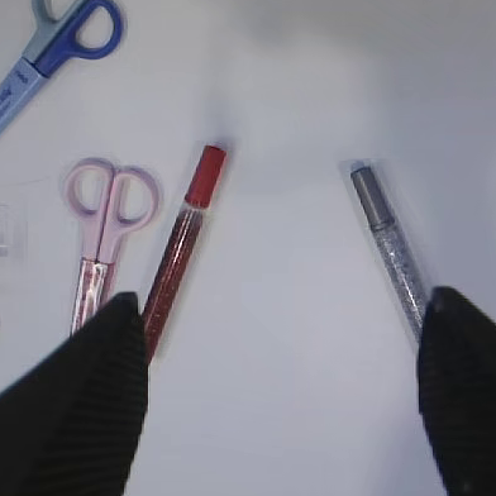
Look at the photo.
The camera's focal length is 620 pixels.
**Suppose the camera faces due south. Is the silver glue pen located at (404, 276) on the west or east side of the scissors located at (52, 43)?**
west

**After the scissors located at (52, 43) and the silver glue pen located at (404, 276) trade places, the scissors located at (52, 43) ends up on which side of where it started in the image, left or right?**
right

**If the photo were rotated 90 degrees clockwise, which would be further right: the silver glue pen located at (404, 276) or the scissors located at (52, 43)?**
the scissors

